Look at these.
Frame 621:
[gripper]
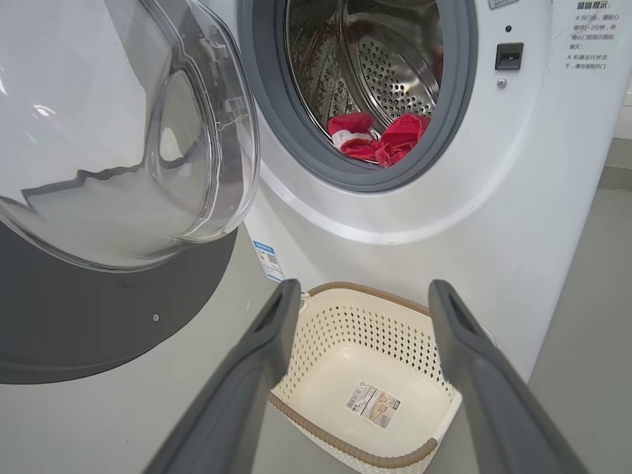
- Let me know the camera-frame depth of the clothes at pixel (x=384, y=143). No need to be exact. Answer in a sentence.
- From the lens, the clothes at pixel (x=384, y=143) are about 50 centimeters away.
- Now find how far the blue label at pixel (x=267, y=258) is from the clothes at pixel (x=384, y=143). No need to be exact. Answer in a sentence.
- From the clothes at pixel (x=384, y=143) to the blue label at pixel (x=267, y=258) it is 38 centimeters.
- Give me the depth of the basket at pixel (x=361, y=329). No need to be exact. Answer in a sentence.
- Relative to the camera, the basket at pixel (x=361, y=329) sits at a depth of 57 centimeters.
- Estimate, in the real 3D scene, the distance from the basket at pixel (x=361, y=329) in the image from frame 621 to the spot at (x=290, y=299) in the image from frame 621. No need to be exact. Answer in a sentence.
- As the crow flies, the basket at pixel (x=361, y=329) in the image from frame 621 to the spot at (x=290, y=299) in the image from frame 621 is 51 centimeters.
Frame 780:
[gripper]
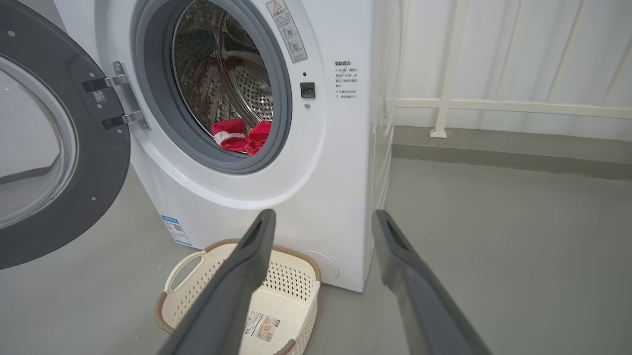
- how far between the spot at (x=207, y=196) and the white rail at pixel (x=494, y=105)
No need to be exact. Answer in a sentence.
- The real-world distance between the spot at (x=207, y=196) and the white rail at pixel (x=494, y=105) is approximately 122 centimeters.
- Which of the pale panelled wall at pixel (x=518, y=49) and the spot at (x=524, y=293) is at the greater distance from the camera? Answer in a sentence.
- Of the pale panelled wall at pixel (x=518, y=49) and the spot at (x=524, y=293), the more distant from the viewpoint is the pale panelled wall at pixel (x=518, y=49).
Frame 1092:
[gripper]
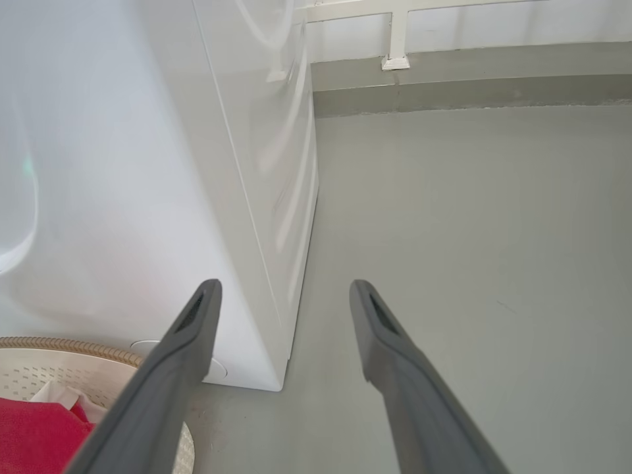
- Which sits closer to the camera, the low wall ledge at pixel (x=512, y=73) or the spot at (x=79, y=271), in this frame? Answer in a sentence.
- For the low wall ledge at pixel (x=512, y=73) versus the spot at (x=79, y=271), closer to the camera is the spot at (x=79, y=271).
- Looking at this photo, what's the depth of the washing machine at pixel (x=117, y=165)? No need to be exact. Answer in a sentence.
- In this image, the depth of the washing machine at pixel (x=117, y=165) is roughly 16 centimeters.
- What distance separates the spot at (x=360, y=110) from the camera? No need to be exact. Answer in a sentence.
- Measured from the camera, the spot at (x=360, y=110) is 93 centimeters away.
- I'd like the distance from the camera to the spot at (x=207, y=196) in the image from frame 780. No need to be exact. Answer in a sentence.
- The depth of the spot at (x=207, y=196) in the image from frame 780 is 56 centimeters.
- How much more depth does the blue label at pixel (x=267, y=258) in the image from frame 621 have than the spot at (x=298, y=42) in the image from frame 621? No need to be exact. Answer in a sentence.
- The distance from the camera to the blue label at pixel (x=267, y=258) in the image from frame 621 exceeds that to the spot at (x=298, y=42) in the image from frame 621 by 19 centimeters.
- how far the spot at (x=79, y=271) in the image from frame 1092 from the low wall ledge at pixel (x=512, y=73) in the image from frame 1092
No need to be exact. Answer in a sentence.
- The Euclidean distance from the spot at (x=79, y=271) in the image from frame 1092 to the low wall ledge at pixel (x=512, y=73) in the image from frame 1092 measures 103 centimeters.
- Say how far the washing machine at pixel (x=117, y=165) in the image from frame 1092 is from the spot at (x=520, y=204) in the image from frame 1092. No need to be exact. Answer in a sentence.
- The 3D distance between the washing machine at pixel (x=117, y=165) in the image from frame 1092 and the spot at (x=520, y=204) in the image from frame 1092 comes to 65 centimeters.
